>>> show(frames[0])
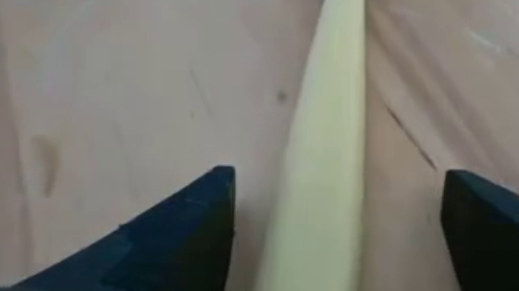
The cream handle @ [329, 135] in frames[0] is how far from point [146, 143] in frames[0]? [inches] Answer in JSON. {"result_in": 1.6}
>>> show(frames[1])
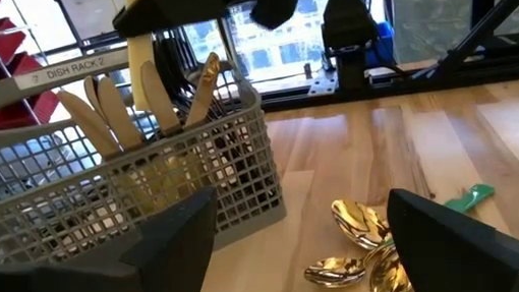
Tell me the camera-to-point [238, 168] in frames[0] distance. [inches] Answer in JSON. {"result_in": 4.4}
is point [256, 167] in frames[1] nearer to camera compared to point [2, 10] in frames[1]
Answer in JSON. {"result": true}
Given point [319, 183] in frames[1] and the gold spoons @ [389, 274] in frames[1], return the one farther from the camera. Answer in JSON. {"result": "point [319, 183] in frames[1]"}
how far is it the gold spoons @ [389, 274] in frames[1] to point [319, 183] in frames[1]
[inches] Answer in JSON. {"result_in": 6.1}
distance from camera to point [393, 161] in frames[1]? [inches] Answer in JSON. {"result_in": 15.7}
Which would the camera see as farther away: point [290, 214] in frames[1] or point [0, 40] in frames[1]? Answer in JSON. {"result": "point [0, 40] in frames[1]"}
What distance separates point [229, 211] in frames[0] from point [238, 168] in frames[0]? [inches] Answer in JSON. {"result_in": 0.6}
